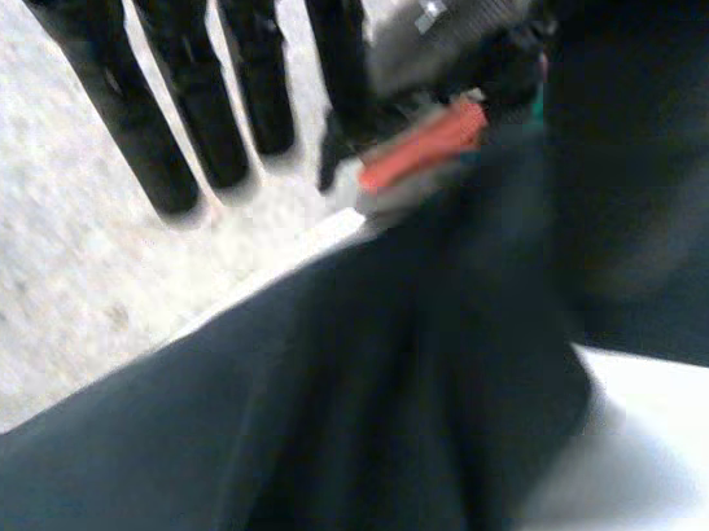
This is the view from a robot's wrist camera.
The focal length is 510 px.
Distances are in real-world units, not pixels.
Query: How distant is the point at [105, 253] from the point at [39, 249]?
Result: roughly 8.0 centimeters
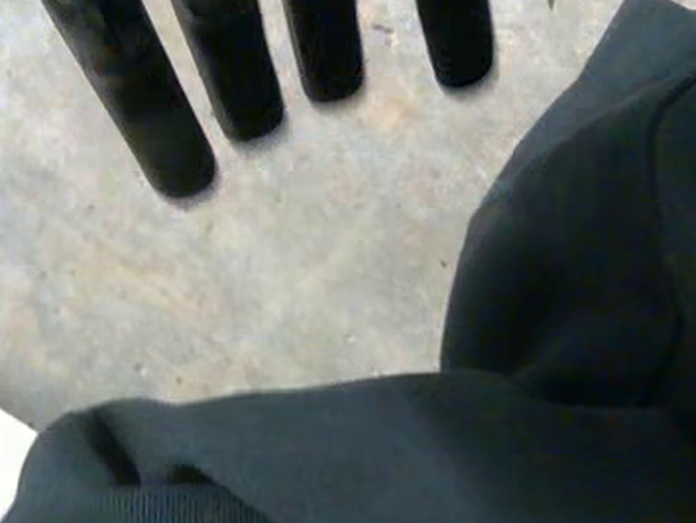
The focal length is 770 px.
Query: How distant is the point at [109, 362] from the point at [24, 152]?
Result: roughly 12.3 centimeters
